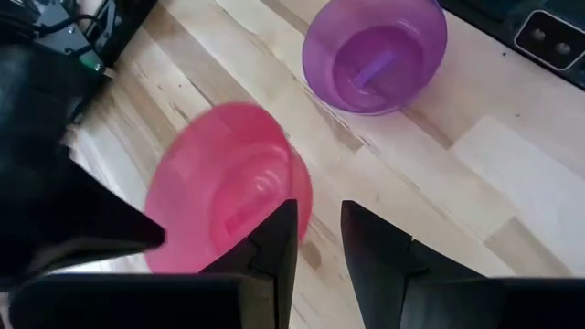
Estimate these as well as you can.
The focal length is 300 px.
**how much to nudge the hand left or right for the purple bowl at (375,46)**
Approximately 68 mm right.

**What's the forward offset of the purple bowl from the fingertips along the tool axis?**
Still 218 mm.

